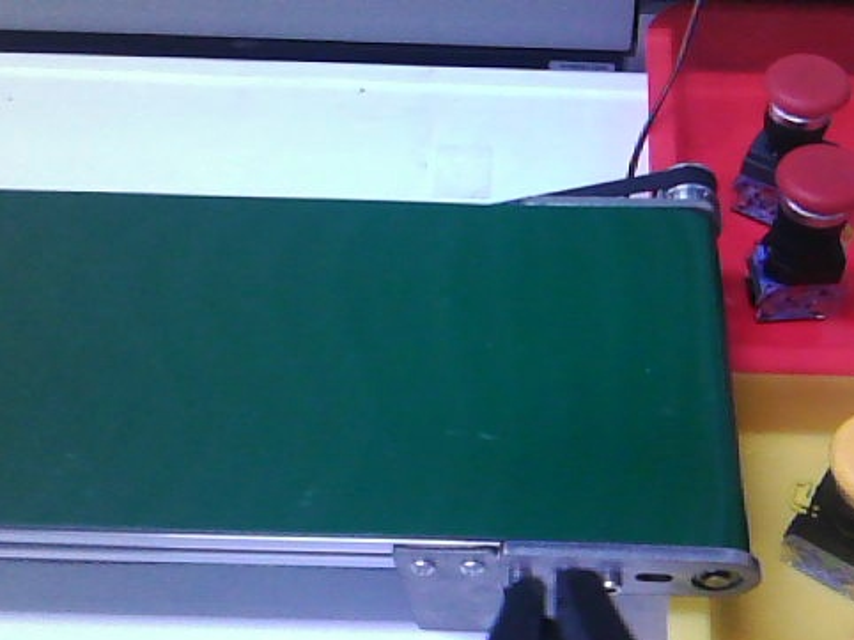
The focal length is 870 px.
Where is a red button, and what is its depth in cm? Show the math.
Position in the image: (807, 84)
Edge pixels: (766, 78), (850, 94)
Span in the image = √((850 − 766)² + (94 − 78)²) = 86 px
Real span ≈ 3.6 cm
Distance = focal length × real span / span in the image = 870 × 3.6 / 86 = 36.4 cm
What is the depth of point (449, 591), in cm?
29.4
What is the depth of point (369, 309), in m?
0.32
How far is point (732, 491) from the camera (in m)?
0.28
